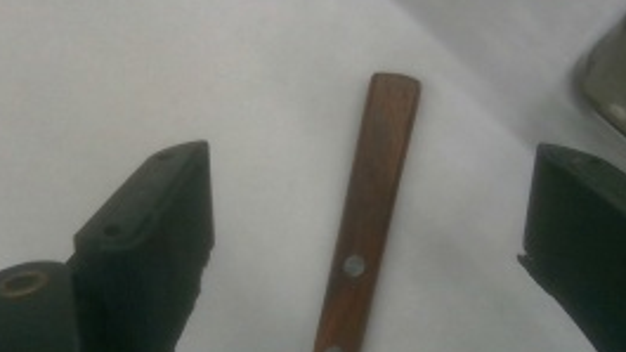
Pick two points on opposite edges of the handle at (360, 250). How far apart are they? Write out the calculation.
Actual size ≈ 1.3 cm
Edges: (337, 245), (381, 255)
Apparent size = √((381 − 337)² + (255 − 245)²) = 45 px
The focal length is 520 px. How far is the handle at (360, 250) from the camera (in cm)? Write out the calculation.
Distance = focal length × actual size / apparent size = 520 × 1.3 / 45 = 15.0 cm
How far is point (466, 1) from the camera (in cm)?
17.6
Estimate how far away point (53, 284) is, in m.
0.065
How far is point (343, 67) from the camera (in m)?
0.177
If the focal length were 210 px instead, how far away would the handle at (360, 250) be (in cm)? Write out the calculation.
Distance = focal length × actual size / apparent size = 210 × 1.3 / 45 = 6.1 cm
